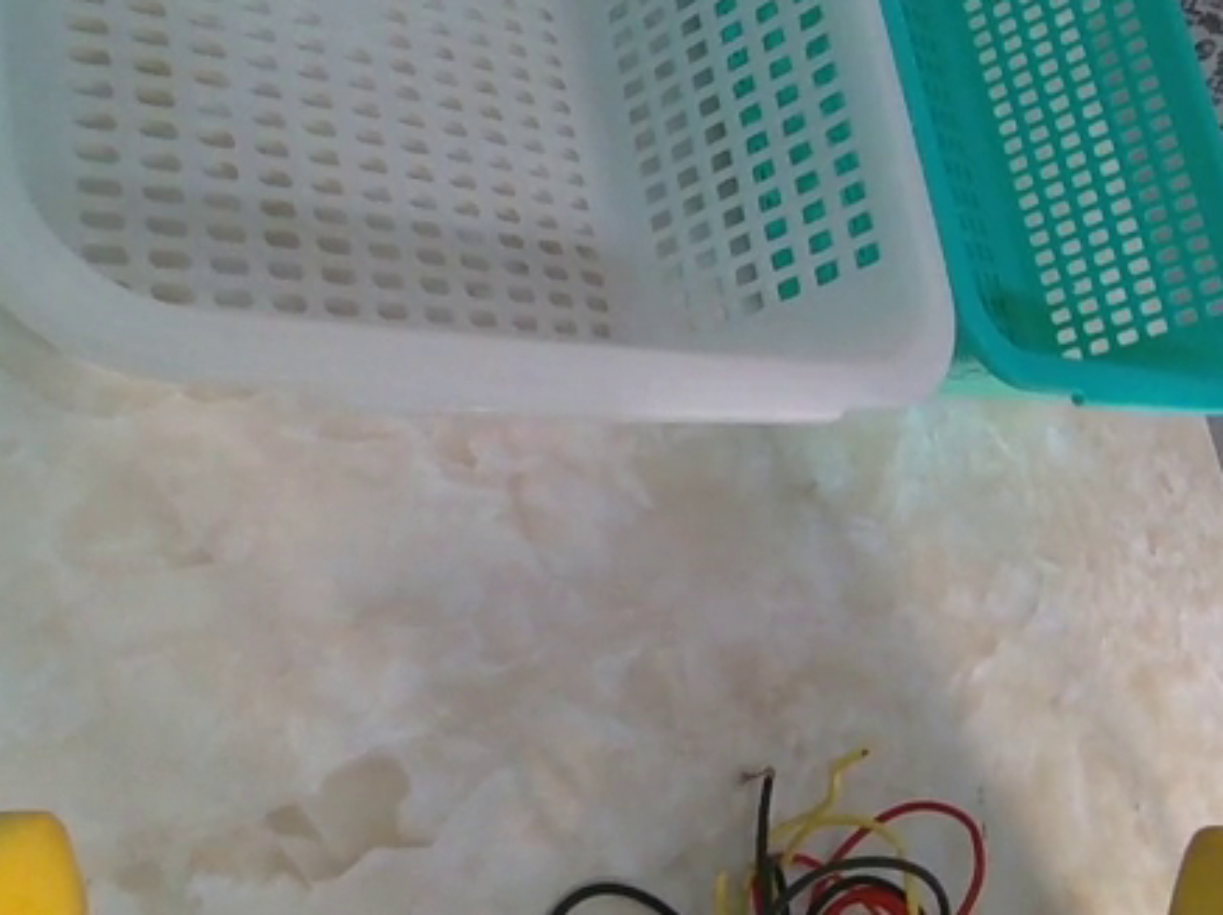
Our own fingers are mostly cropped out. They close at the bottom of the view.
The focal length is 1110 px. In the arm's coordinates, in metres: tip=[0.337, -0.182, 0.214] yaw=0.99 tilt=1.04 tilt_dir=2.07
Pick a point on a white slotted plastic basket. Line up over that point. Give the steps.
White slotted plastic basket: pixel (396, 102)
Spot straight below the gripper: (48, 912)
Error right in the image ≈ 0.051 m
Error up in the image ≈ 0.239 m
Image right, in the arm's axes = (cos(yaw), sin(yaw)) = (cos(0.99), sin(0.99)) = (0.549, 0.836)
Image up, in the arm's axes = (-sin(yaw), cos(yaw)) = (-0.836, 0.549)
Move = error right × image right + error up × image up = 0.051 × (0.549, 0.836) + 0.239 × (-0.836, 0.549) = (-0.172, 0.174) m
Goal = tip + move = (0.337, -0.182) + (-0.172, 0.174) = (0.165, -0.008) m
Distance to move = √((-0.172)² + 0.174²) = 0.245 m
Lined up already (within 0.02 m)? 0.245 ≥ 0.02, so no
